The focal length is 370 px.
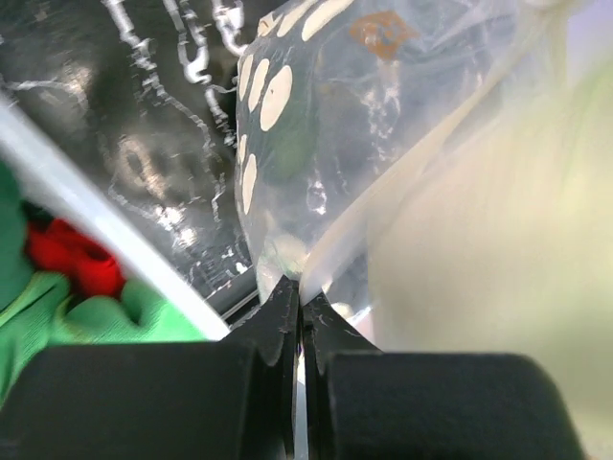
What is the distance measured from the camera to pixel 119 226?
18.5 centimetres

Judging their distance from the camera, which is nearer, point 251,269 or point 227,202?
point 227,202

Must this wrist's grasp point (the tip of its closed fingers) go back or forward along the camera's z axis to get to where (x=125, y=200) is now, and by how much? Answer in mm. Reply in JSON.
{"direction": "forward", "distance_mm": 133}

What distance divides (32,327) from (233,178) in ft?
0.61

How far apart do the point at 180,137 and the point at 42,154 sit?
14.1 centimetres

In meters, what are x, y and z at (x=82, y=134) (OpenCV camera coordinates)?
(-0.154, -0.068, 0.252)

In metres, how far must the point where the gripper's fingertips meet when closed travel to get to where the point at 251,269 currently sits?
0.23

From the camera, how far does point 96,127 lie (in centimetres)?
25.6

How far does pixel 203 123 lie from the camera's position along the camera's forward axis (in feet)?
0.98

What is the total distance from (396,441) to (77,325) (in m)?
0.21

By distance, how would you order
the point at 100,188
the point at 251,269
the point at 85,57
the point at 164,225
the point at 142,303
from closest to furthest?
the point at 142,303, the point at 85,57, the point at 100,188, the point at 164,225, the point at 251,269

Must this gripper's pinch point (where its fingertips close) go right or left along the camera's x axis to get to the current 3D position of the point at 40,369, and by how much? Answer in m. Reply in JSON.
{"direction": "left", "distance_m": 0.022}

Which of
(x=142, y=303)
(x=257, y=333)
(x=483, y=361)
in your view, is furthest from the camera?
(x=142, y=303)

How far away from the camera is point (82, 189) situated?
0.17m

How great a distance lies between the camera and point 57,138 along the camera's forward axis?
0.24 meters

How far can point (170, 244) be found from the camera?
315 mm

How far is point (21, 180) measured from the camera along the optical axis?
16.8 centimetres

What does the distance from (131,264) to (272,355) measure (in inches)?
6.00

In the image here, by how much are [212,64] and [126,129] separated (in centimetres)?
8.2

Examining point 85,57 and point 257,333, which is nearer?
point 257,333

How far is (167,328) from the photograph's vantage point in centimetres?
21.8

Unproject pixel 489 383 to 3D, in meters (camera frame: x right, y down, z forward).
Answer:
(0.016, 0.013, 0.033)

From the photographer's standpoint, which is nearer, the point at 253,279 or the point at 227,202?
the point at 227,202

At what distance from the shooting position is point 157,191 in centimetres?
29.4

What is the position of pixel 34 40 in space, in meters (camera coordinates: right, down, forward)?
(-0.165, -0.116, 0.222)

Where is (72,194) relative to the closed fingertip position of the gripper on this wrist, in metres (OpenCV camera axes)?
(-0.105, -0.037, 0.018)

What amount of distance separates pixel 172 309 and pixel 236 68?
0.641ft
